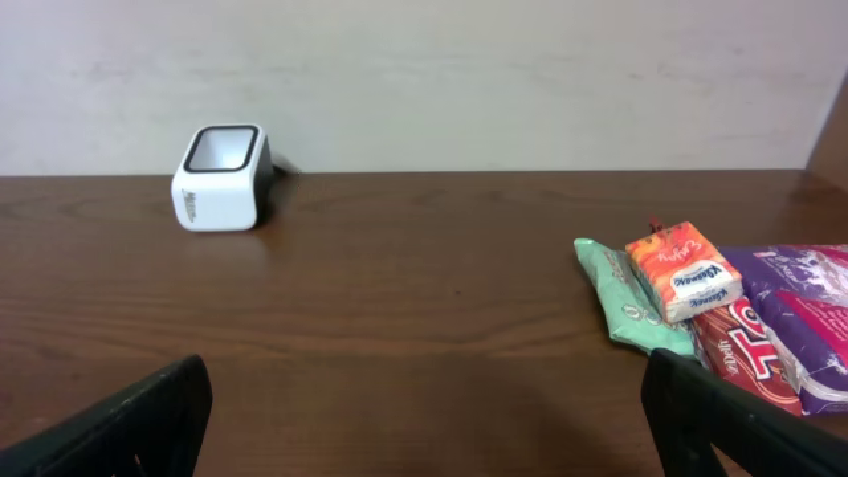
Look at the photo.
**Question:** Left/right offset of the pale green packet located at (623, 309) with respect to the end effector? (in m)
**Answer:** right by 0.151 m

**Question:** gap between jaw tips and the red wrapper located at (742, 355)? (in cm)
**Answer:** around 28.3 cm

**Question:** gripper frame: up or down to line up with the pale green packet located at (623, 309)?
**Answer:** down

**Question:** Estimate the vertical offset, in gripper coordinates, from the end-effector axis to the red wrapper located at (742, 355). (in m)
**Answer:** down by 0.115 m

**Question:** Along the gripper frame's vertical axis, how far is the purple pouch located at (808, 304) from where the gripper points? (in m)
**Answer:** down by 0.090 m

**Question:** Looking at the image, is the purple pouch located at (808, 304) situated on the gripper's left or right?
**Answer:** right

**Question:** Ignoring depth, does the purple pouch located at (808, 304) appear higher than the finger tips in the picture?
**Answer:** yes

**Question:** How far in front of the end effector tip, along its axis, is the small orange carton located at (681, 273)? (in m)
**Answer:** around 0.203 m

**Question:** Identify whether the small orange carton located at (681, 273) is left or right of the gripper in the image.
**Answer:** right

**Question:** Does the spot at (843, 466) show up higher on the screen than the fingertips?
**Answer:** no

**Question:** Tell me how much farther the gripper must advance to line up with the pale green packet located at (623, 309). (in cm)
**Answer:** around 19.8 cm

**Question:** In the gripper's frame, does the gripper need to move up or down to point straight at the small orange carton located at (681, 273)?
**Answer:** down

